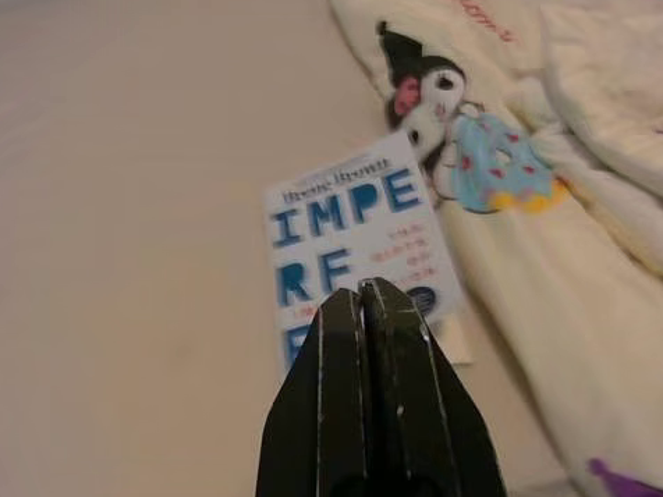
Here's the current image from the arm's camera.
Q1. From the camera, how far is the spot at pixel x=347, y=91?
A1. 65.1 centimetres

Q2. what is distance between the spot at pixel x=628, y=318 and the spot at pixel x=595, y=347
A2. 3.4 centimetres

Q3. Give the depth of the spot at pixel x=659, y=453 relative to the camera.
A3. 36.8 centimetres

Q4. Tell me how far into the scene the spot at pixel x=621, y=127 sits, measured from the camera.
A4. 48.0 centimetres

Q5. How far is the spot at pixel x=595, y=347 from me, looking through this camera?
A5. 40.0 centimetres

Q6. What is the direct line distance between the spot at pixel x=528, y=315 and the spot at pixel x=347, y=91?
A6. 34.8 centimetres

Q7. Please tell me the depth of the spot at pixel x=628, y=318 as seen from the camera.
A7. 40.7 centimetres

